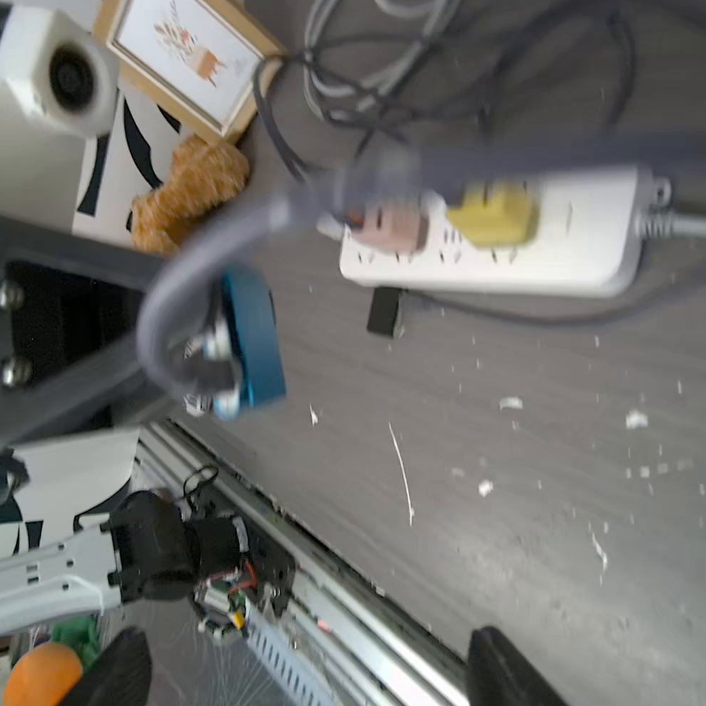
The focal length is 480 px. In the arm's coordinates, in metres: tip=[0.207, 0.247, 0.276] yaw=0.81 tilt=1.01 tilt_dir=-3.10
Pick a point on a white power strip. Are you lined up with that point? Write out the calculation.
White power strip: at (582, 252)
Going straight down, the gripper lands at: (320, 648)
Offset right in the picture ≈ -0.022 m, ignoring height (the point only appears right of the landing spot because of the viewpoint)
Offset up in the picture ≈ 0.146 m
Picture right, in the arm's axes = (cos(yaw), sin(yaw)) = (cos(0.81), sin(0.81)) = (0.689, 0.724)
Picture up, in the arm's axes = (-sin(yaw), cos(yaw)) = (-0.724, 0.689)
Move = offset right × picture right + offset up × picture up = -0.022 × (0.689, 0.724) + 0.146 × (-0.724, 0.689) = (-0.121, 0.085) m
Target = tip + move = (0.207, 0.247) + (-0.121, 0.085) = (0.086, 0.332) m
Distance to move = √((-0.121)² + 0.085²) = 0.148 m
Lined up (within 0.02 m)? 0.148 ≥ 0.02, so no
